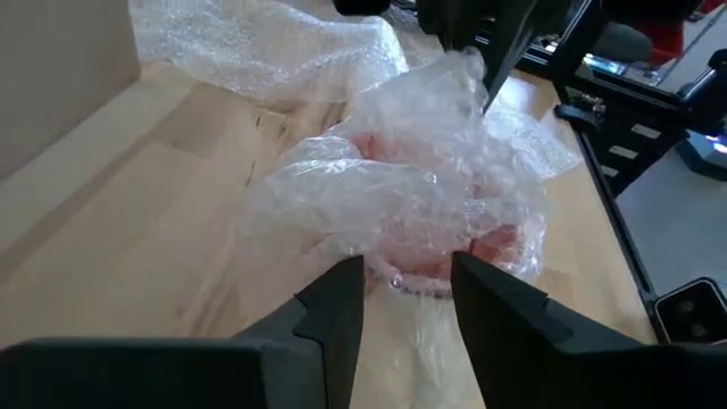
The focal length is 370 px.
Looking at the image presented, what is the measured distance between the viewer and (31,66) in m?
0.217

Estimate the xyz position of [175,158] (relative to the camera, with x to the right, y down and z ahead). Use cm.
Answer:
(-14.1, -3.6, 27.0)

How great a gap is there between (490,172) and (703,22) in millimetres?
3163

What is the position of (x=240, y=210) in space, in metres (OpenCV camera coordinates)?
(-0.087, 0.002, 0.253)

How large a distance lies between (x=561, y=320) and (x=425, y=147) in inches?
3.57

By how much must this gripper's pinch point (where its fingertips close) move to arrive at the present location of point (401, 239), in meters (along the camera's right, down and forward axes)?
(0.001, -0.009, 0.013)

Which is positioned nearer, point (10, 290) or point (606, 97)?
point (10, 290)

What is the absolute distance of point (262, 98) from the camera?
13.65 inches

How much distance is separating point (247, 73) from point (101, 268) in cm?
23.3

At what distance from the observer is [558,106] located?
50.5cm

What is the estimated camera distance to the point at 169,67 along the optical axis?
342mm

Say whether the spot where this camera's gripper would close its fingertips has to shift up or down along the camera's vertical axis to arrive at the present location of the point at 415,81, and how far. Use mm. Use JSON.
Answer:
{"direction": "up", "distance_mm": 73}

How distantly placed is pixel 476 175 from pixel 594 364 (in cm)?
10.1

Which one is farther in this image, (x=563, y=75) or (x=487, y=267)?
(x=563, y=75)

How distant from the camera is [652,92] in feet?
1.936

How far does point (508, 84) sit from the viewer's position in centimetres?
52.6

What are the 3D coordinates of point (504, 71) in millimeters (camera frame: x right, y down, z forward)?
(63, -62, 167)

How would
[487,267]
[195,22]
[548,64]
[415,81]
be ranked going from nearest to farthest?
[487,267]
[415,81]
[195,22]
[548,64]

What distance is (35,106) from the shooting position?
8.96 inches

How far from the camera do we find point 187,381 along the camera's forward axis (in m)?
0.035

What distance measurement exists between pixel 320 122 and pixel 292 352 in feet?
1.042

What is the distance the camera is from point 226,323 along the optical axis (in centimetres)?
20.0

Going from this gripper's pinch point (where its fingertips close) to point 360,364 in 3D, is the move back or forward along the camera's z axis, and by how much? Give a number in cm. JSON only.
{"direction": "forward", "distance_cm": 9.4}

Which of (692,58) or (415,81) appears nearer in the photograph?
(415,81)

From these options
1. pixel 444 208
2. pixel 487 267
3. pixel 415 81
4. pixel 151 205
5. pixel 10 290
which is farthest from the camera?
pixel 151 205

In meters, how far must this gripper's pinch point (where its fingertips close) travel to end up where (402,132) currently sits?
0.063

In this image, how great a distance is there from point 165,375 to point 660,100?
75.7cm
